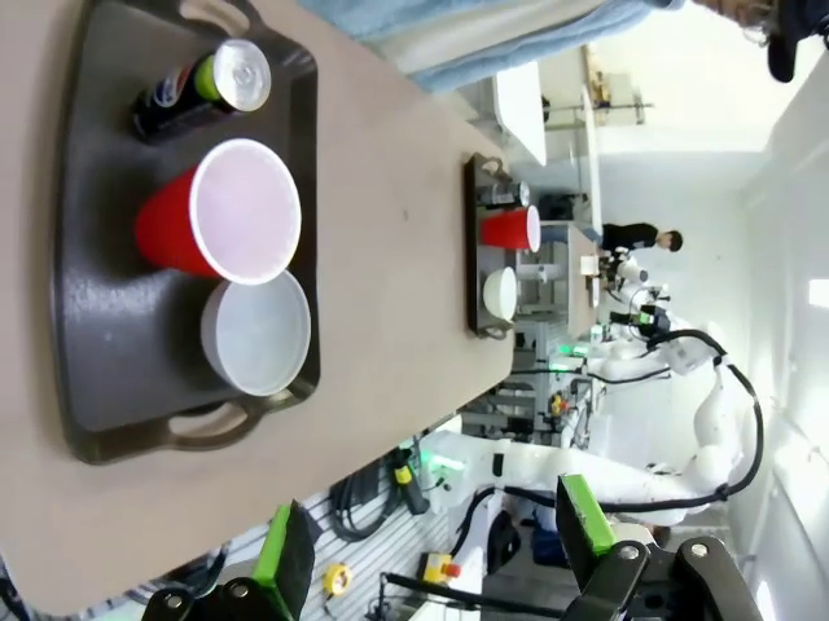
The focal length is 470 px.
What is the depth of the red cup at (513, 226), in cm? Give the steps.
Physical size ≈ 12.5 cm
Edge pixels: (482, 223), (540, 229)
Size in pixels = sqrt((540 - 482)^2 + (229 - 223)^2) = 58 px
Depth = focal length * physical size / size in pixels = 470 * 12.5 / 58 = 101.3 cm
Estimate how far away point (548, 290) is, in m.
2.663
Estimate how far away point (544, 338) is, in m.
2.448
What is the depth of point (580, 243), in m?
2.059
